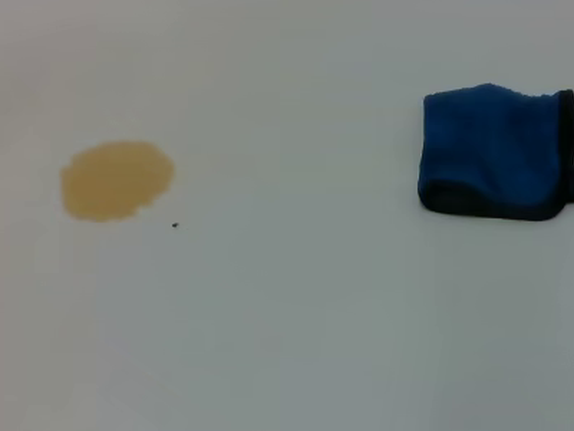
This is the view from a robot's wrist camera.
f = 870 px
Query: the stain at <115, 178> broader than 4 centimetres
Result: Yes.
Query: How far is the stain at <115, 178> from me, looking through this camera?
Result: Approx. 62.0 centimetres.
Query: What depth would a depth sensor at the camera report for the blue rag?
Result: Approx. 61.5 centimetres.
